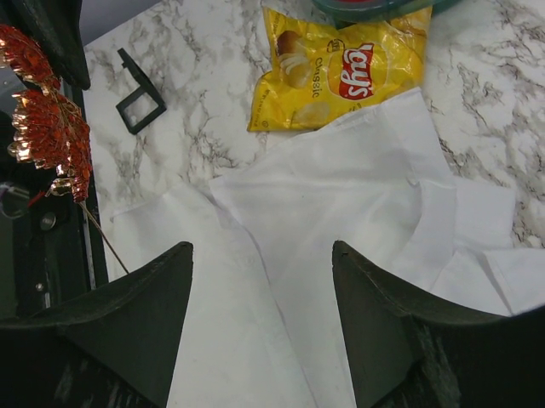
Prompt: So how far away from us is the garment seen at (x=341, y=213) in this picture? (in cm)
Response: 39.0 centimetres.

Prompt: the spot at pixel (x=282, y=119) or the brooch seen at (x=50, y=123) nearer to camera
Response: The brooch seen at (x=50, y=123).

Prompt: checking depth order, the spot at pixel (x=60, y=326) or the spot at pixel (x=383, y=193) nearer the camera?
Response: The spot at pixel (x=60, y=326), it seems.

Prompt: Let me know the depth of the spot at pixel (x=304, y=136). (in cm)
Response: The spot at pixel (x=304, y=136) sits about 41.5 centimetres away.

Prompt: Estimate the camera's range to the spot at pixel (x=301, y=218). (in cm)
Response: I'd estimate 40.2 centimetres.

Prompt: Can you tell how far the spot at pixel (x=352, y=92) is from the camera? (in cm)
Response: Approximately 40.6 centimetres.

Prompt: What is the Euclidean distance between the spot at pixel (x=304, y=136) and the brooch seen at (x=50, y=123)? (in cm)
Response: approx 35.4 centimetres

